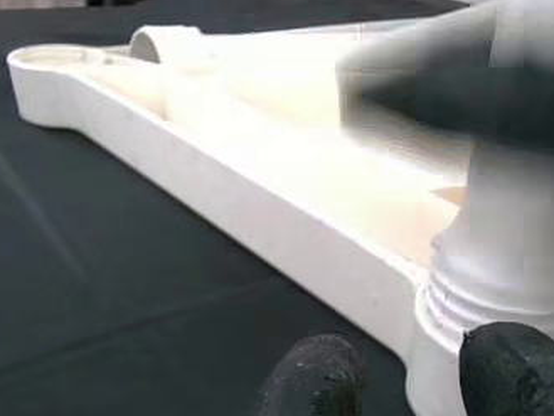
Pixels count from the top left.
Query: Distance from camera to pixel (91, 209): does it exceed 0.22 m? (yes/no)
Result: yes
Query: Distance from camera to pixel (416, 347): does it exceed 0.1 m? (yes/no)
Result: yes
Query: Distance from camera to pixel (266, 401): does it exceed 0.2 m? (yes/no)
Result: no
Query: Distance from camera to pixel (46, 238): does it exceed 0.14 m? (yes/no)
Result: yes
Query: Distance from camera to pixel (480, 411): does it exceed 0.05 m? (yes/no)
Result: yes
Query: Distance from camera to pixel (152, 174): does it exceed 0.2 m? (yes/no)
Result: yes
